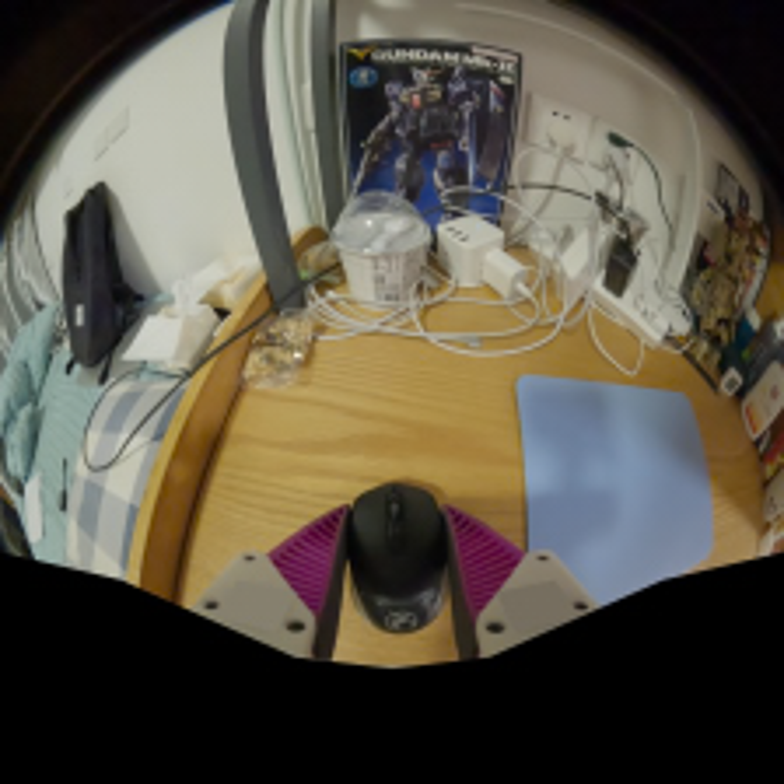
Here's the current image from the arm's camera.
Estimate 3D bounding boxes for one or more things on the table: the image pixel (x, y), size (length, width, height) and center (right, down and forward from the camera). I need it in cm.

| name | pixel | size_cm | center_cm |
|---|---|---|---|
| clear plastic bag | [278, 351] | [7.5, 6.2, 2.4] | [-10.4, -3.8, 27.1] |

